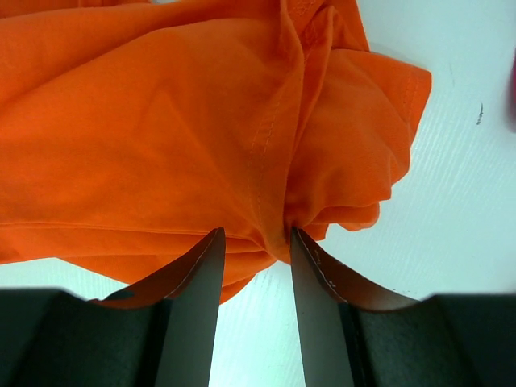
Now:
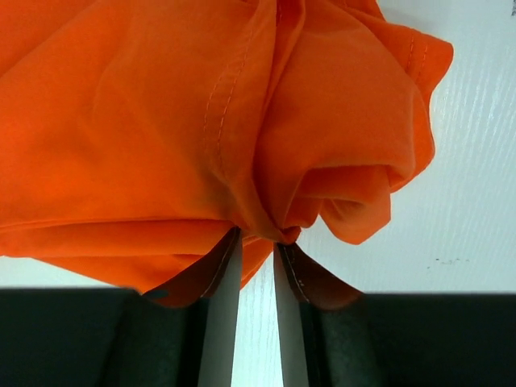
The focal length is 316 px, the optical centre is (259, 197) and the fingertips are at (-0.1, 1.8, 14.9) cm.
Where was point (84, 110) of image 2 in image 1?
[136, 123]
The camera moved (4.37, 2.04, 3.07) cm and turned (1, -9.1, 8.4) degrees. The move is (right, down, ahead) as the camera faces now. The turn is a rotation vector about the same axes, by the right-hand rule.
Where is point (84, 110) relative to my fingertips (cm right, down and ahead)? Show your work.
In image 1: (136, 123)
Lens distortion: small
Corrected for the turn = (136, 123) rotated by (-1, 9.1, -8.4) degrees = (183, 146)
Parallax in x = 183 - 84 = 99 px
Pixels from centre = 183 - 259 = -76 px
Depth = (focal length * move right - pixels from centre * move ahead) / parallax = (316 * 4.37 - (-76) * 3.07) / 99 = (1380.92 - (-233.32)) / 99 = 1614.24 / 99 = 16.3 cm
Right of the camera = (x - centre x) * depth / focal length = (84 - 259) * 16.3 / 316 = -9.0 cm
Down from the camera = (y - centre y) * depth / focal length = (110 - 197) * 16.3 / 316 = -4.5 cm
Offset = (right, down, depth) - fingertips = (-9.0, -4.5, 16.3) - (-0.1, 1.8, 14.9) = (-8.9, -6.3, 1.4) cm
Would the fingertips close on that exact spot? no
